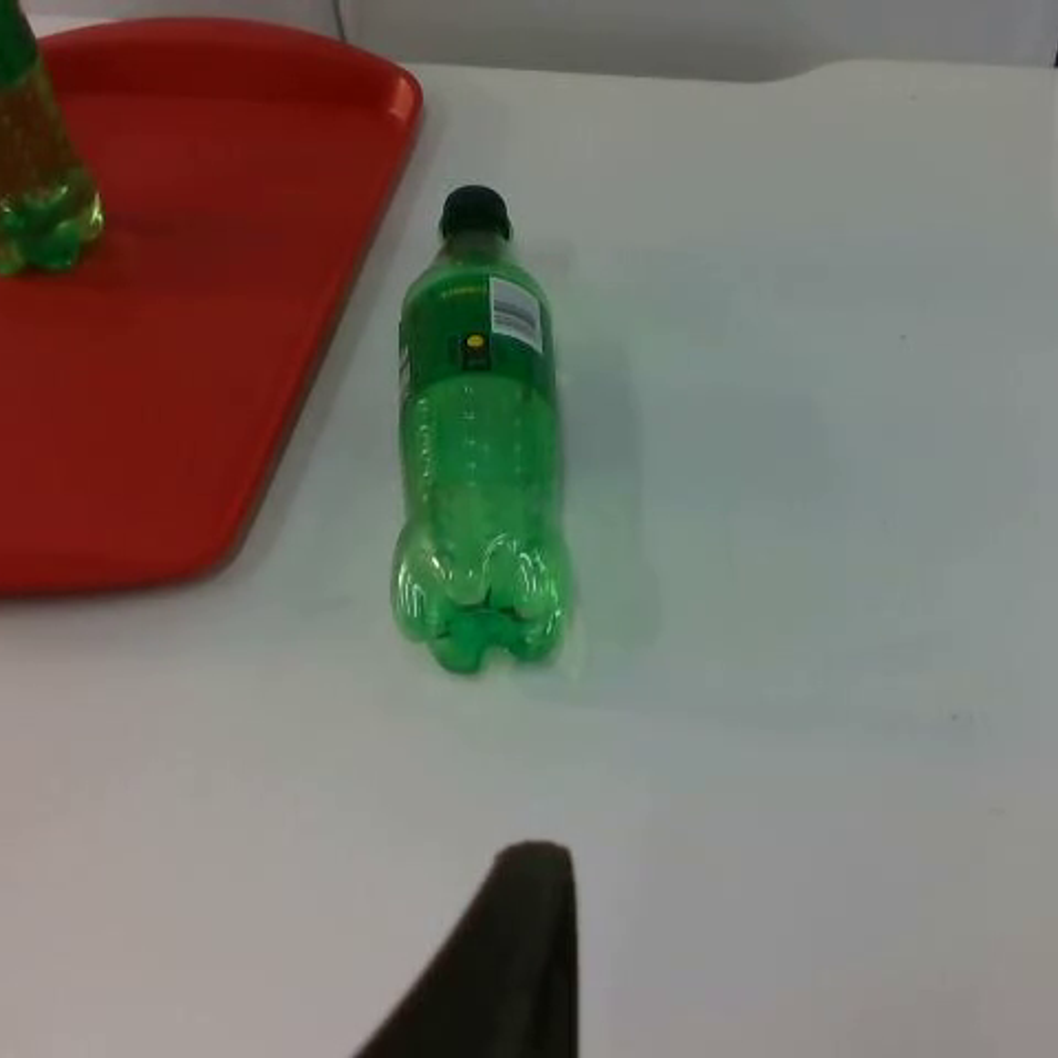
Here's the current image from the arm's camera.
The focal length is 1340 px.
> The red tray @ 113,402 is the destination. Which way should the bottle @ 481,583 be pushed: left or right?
left
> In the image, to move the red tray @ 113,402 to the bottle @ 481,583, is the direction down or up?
down
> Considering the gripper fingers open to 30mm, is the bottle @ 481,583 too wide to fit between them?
yes
